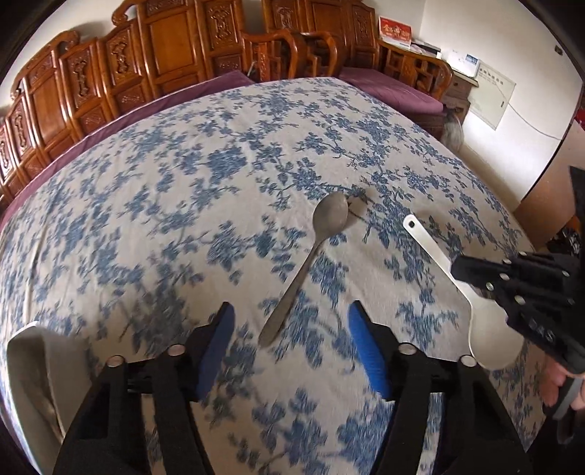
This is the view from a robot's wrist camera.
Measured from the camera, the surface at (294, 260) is 18 cm away.
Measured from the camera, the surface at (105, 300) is 15 cm away.
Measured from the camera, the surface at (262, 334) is 15 cm away.
